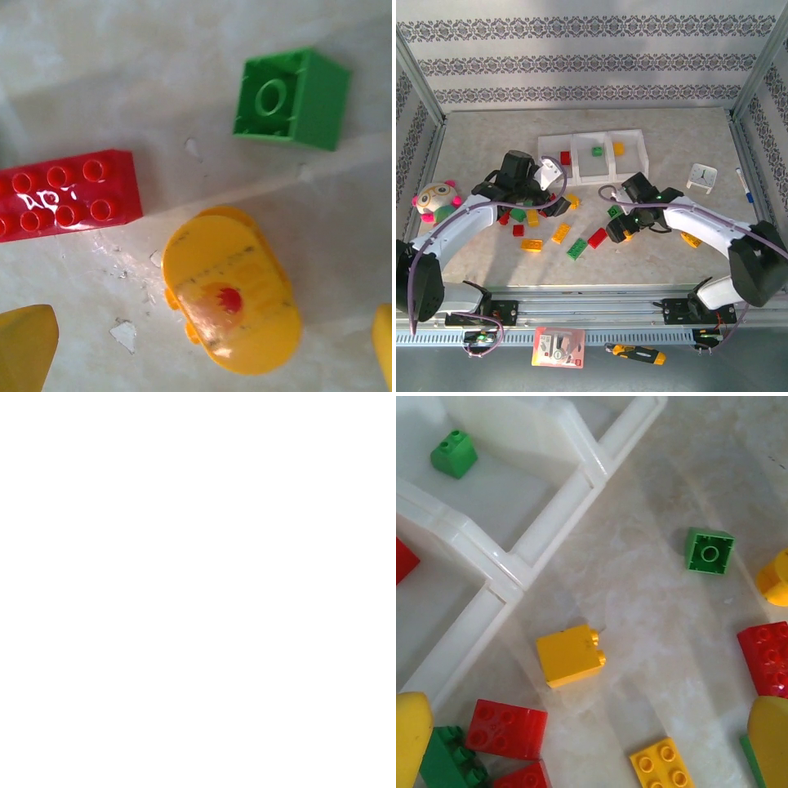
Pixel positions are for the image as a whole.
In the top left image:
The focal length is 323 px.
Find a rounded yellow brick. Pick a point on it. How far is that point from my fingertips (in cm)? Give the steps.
Where the fingertips would meet: pixel (215, 321), depth ~ 9.3 cm
Rounded yellow brick: pixel (230, 294), depth ~ 11.7 cm
Forward = object depth - fingertip depth = 11.7 - 9.3 = 2.4 cm
Right of the fingertips ~ 0.5 cm
Down from the fingertips ~ -0.1 cm
Straight-line distance = sqrt(forward**2 + right**2 + down**2) = sqrt(2.4**2 + 0.5**2 + (-0.1)**2) = 2.5 cm
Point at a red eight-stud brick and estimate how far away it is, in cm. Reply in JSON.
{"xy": [60, 204], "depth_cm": 13.3}
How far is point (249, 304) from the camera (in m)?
0.116
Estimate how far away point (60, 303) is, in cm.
16.0
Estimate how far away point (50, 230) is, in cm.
13.6
